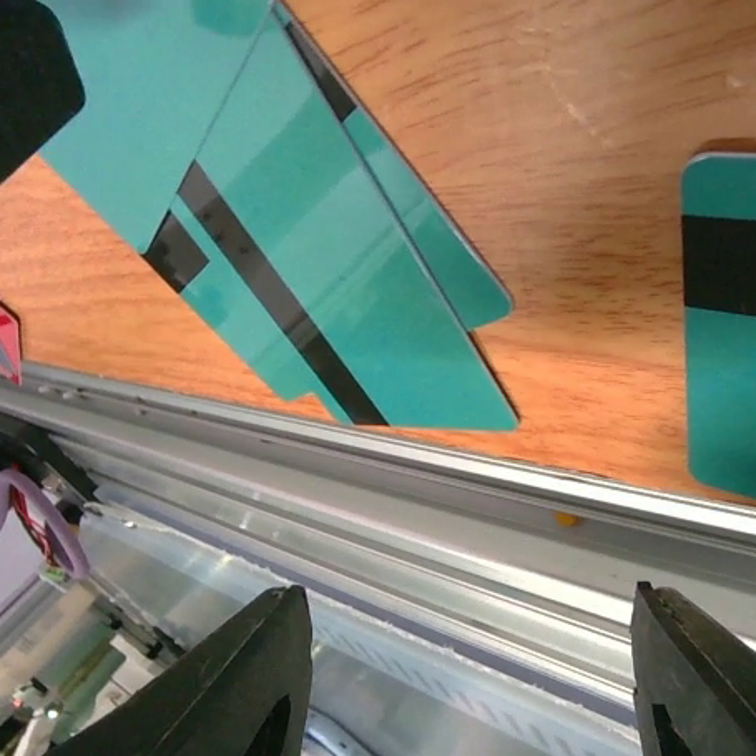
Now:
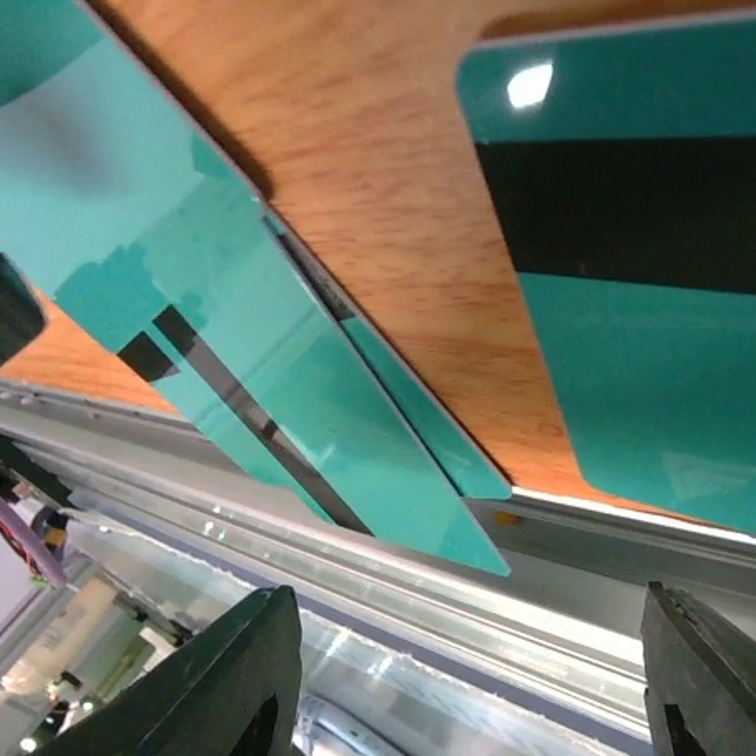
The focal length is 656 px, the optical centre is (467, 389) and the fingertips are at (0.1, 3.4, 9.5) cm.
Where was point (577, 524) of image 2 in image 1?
[638, 525]
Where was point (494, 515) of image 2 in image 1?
[553, 516]
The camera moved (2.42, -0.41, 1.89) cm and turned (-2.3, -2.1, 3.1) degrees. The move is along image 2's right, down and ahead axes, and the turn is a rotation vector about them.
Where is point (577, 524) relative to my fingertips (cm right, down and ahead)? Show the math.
Match in image 1: (638, 525)
Lens distortion: small
Corrected for the turn = (638, 525) rotated by (2.3, 2.1, -3.1) degrees = (669, 489)
Parallax in x = 669 - 577 = 92 px
Pixels from centre = 669 - 467 = 202 px
Depth = (focal length * move right - pixels from centre * move ahead) / parallax = (656 * 2.42 - 202 * 1.89) / 92 = (1587.52 - 381.78) / 92 = 1205.74 / 92 = 13.1 cm
Right of the camera = (x - centre x) * depth / focal length = (577 - 467) * 13.1 / 656 = 2.2 cm
Down from the camera = (y - centre y) * depth / focal length = (524 - 389) * 13.1 / 656 = 2.7 cm
From the fingertips = (right, down, depth) - fingertips = (2.2, 2.7, 13.1) - (0.1, 3.4, 9.5) = (2.1, -0.7, 3.6) cm
If I closed now, would that point be between the fingertips? no
